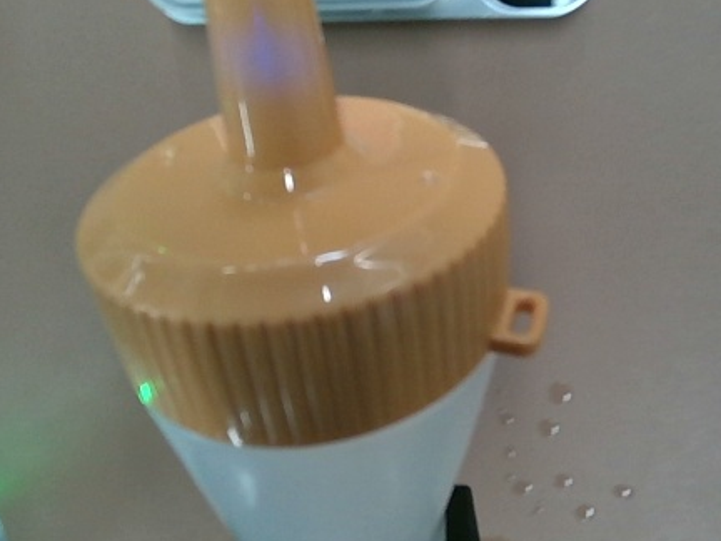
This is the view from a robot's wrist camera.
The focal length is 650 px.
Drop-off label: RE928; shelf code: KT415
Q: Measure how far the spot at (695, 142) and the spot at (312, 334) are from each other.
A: 27.2 centimeters
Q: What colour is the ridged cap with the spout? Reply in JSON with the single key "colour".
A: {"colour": "orange"}
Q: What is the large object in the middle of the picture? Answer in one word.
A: Bottle
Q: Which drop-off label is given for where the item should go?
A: The drop-off label is RE928.
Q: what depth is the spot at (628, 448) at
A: 33.8 centimeters
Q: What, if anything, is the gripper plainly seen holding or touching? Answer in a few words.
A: Nothing that can be clearly seen
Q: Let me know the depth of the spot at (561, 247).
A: 31.4 centimeters
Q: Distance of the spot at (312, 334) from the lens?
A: 6.5 centimeters
